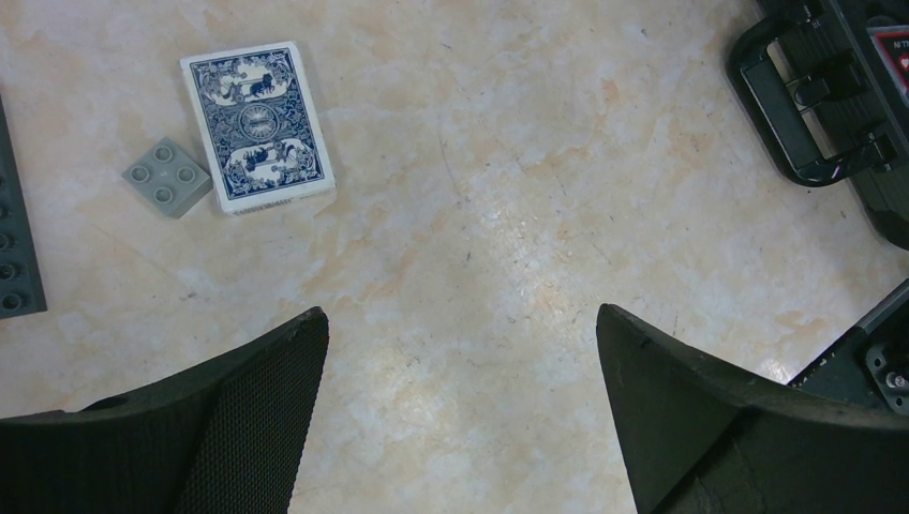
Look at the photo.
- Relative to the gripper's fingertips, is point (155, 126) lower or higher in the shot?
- Higher
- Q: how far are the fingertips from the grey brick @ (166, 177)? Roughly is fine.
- Roughly 20cm
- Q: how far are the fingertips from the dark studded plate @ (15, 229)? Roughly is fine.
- Roughly 26cm
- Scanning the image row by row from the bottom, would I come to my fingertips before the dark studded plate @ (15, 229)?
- Yes
